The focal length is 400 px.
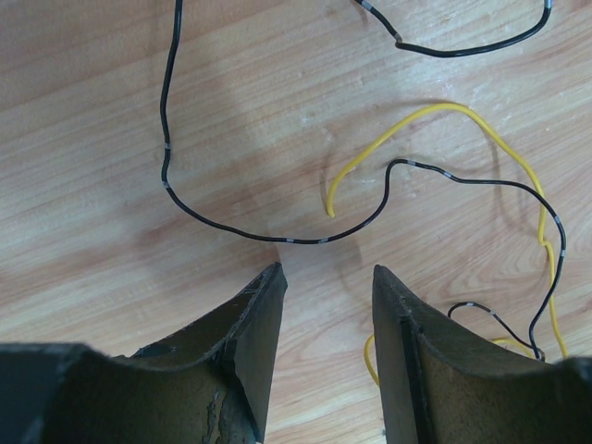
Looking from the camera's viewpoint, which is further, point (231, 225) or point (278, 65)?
point (231, 225)

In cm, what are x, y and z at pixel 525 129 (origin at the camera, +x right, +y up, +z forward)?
(8.3, 3.3, 13.8)

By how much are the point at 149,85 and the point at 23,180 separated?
47mm

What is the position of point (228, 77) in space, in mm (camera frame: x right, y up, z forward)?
(-19, 41, 115)

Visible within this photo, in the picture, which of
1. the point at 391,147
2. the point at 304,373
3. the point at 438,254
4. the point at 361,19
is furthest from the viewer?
the point at 304,373

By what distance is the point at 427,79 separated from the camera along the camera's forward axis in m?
0.12

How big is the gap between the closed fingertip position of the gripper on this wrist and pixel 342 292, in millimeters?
21

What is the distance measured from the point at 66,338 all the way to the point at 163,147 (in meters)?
0.09

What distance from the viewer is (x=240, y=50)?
111mm

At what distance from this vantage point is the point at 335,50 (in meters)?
0.12

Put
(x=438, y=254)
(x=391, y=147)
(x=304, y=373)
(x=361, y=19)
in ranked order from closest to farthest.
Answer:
1. (x=361, y=19)
2. (x=391, y=147)
3. (x=438, y=254)
4. (x=304, y=373)

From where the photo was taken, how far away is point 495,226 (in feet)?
0.52

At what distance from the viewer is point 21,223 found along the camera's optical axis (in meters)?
0.13

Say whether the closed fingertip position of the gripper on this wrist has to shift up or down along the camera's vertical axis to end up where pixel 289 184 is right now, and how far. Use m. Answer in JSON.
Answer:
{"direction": "up", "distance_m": 0.031}

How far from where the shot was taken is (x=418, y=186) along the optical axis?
5.64 inches

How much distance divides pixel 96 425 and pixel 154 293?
0.390ft

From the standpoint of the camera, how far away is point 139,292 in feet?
0.49

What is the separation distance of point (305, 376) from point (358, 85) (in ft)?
0.44

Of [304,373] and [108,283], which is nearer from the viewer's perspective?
[108,283]

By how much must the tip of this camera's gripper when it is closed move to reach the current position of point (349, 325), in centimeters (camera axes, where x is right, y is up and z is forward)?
(1.2, -2.7, 2.7)

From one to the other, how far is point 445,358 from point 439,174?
0.299ft

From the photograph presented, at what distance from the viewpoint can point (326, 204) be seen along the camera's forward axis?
0.14m

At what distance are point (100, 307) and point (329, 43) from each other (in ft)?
0.39

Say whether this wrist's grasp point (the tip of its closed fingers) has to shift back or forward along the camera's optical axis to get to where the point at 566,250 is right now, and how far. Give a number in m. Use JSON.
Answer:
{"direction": "forward", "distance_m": 0.026}

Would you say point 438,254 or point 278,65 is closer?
point 278,65

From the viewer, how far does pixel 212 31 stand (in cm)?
10.8

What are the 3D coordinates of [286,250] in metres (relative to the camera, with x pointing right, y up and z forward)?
(-0.003, -0.010, 0.149)
